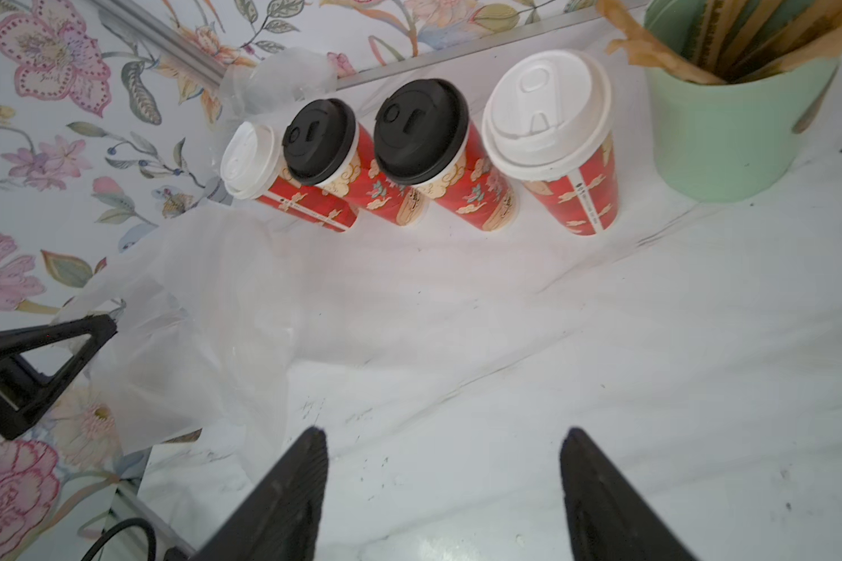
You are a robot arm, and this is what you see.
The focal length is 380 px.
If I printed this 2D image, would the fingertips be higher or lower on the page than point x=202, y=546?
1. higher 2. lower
1
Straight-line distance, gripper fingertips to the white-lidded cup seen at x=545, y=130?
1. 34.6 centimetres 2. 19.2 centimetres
2
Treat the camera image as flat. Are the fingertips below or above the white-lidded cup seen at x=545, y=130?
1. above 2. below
2
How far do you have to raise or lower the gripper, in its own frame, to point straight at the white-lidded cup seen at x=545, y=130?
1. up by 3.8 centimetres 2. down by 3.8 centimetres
1
